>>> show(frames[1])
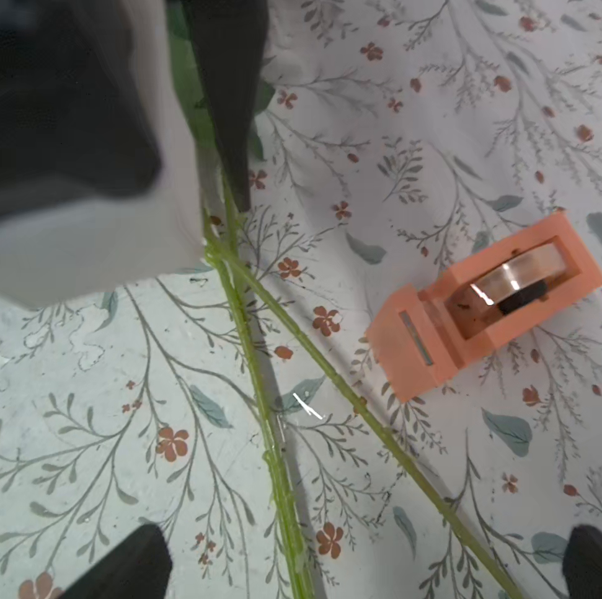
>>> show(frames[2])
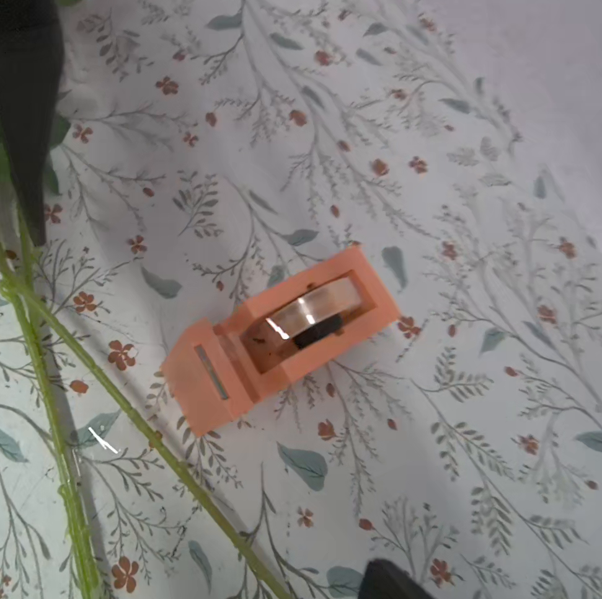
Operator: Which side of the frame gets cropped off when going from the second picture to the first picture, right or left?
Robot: right
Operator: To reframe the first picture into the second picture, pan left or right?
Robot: right
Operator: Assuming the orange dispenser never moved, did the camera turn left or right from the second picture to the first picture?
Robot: left
